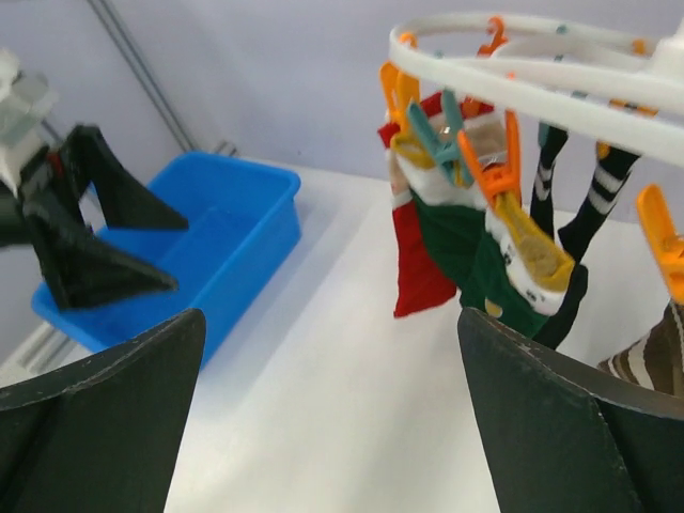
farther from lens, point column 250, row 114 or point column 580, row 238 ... Point column 250, row 114
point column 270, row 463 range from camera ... 53.2cm
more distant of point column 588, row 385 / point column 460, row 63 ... Point column 460, row 63
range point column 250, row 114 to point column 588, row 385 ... 87.1cm
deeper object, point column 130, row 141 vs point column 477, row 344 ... Point column 130, row 141
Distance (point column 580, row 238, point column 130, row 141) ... 89.8cm
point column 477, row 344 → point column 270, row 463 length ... 48.3cm
